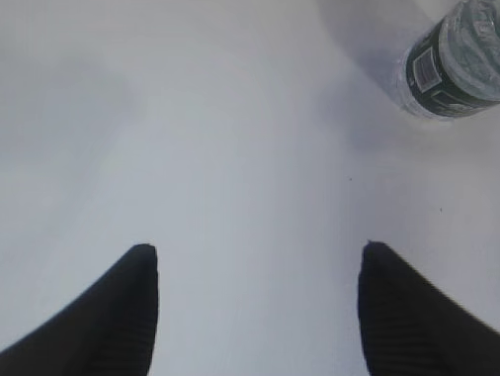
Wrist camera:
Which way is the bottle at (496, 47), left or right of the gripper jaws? Right.
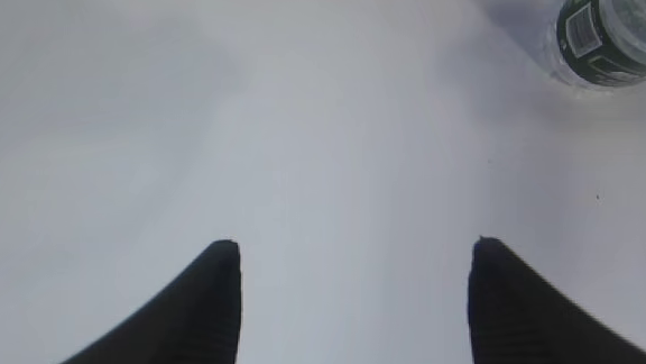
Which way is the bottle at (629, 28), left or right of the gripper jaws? Right.
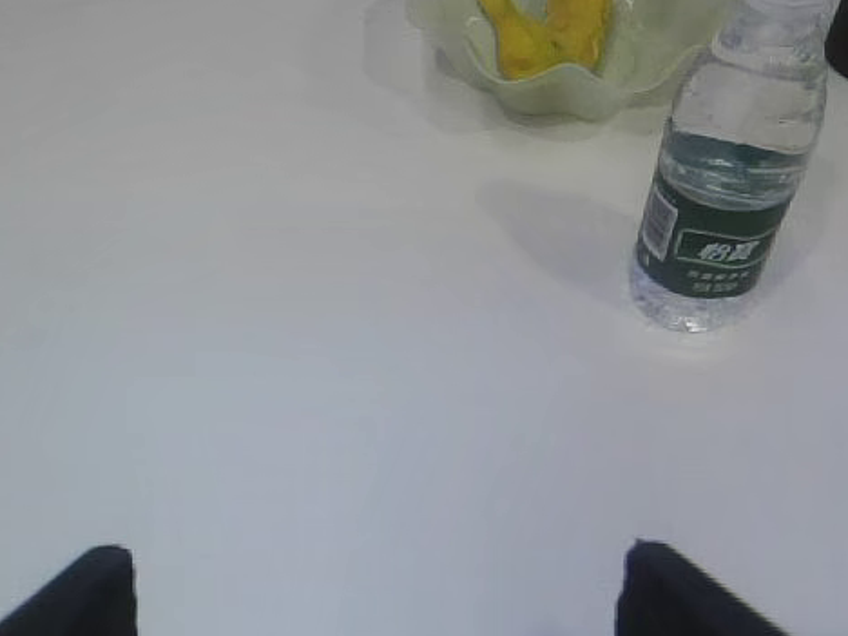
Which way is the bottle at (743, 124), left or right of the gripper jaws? Right.
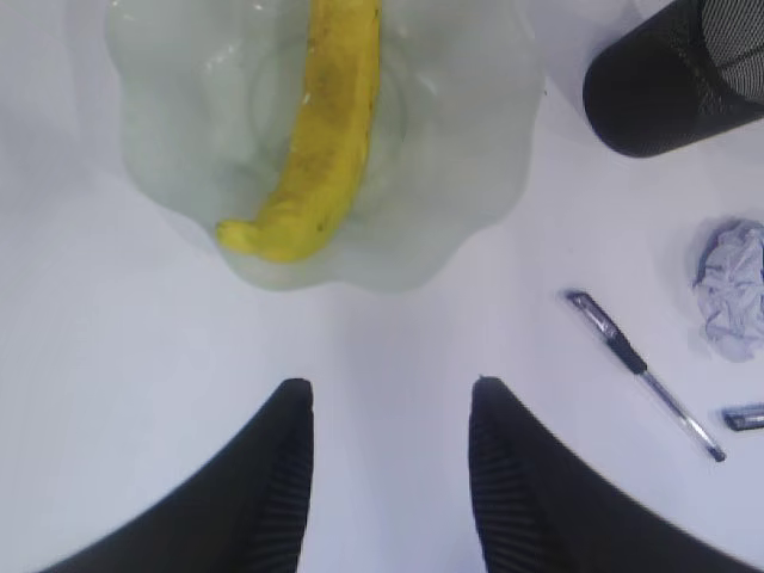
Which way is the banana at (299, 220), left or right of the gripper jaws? Left.
